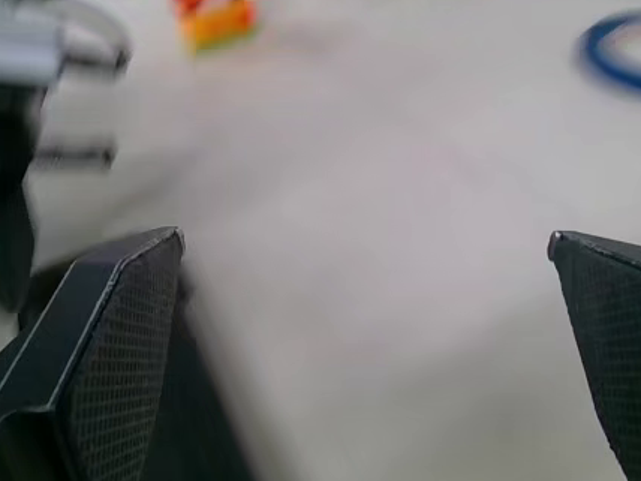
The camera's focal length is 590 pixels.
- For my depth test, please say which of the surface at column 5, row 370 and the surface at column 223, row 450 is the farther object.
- the surface at column 223, row 450
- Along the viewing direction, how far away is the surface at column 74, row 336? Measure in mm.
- Roughly 64 millimetres from the viewpoint.
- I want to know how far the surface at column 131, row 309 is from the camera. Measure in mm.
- Its depth is about 75 millimetres.
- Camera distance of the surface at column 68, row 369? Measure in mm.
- 60 millimetres, roughly.
